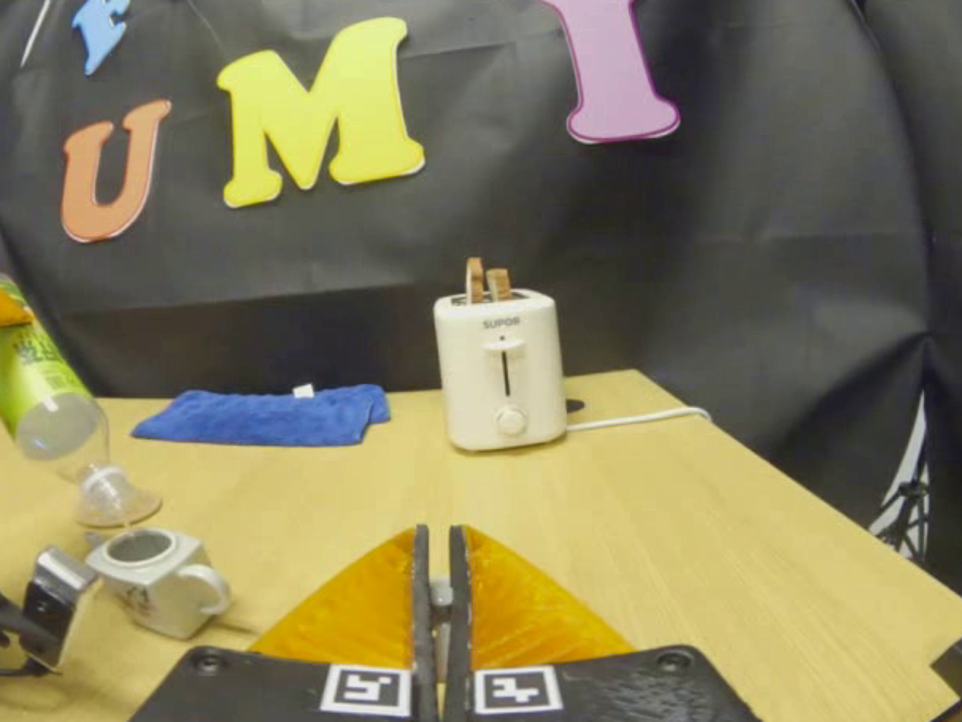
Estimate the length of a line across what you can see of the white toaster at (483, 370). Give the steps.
Actual size ≈ 12.1 cm
Edge pixels: (440, 375), (561, 362)
Size in pixels = √((561 - 440)² + (375 - 362)²) = 122 px
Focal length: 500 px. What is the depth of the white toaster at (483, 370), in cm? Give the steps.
Distance = focal length × actual size / size in pixels = 500 × 12.1 / 122 = 49.6 cm
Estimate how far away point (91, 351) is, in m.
0.855
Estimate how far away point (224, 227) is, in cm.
78.4
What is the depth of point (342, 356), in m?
0.770
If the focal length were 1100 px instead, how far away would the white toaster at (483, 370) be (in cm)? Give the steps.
Distance = focal length × actual size / size in pixels = 1100 × 12.1 / 122 = 109.1 cm
